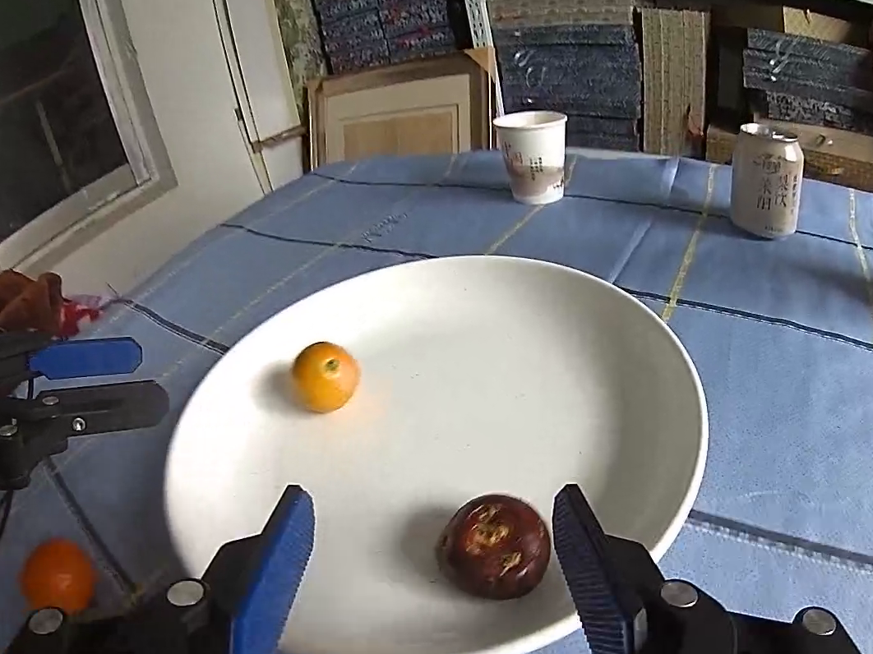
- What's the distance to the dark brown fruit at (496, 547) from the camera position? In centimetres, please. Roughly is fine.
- Roughly 17 cm.
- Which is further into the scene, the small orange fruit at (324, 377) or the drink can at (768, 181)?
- The drink can is more distant.
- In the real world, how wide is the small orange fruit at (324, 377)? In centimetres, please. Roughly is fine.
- Just about 4 cm.
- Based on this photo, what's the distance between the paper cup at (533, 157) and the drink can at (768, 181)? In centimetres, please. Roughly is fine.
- Close to 22 cm.
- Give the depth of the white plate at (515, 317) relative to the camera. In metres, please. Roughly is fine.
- Close to 0.30 m.
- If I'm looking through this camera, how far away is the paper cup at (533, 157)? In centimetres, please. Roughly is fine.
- The camera is 45 cm from the paper cup at (533, 157).
